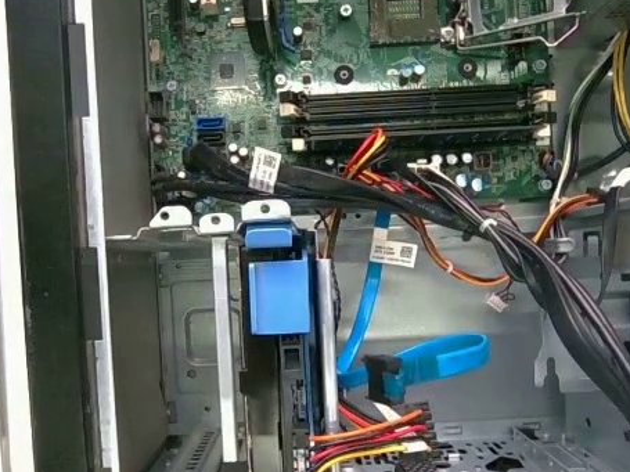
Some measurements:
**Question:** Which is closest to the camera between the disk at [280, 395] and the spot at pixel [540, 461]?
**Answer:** The disk at [280, 395].

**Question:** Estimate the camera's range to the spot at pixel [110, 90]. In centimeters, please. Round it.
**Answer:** Around 26 centimeters.

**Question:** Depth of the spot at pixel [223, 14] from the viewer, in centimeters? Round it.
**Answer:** Around 34 centimeters.

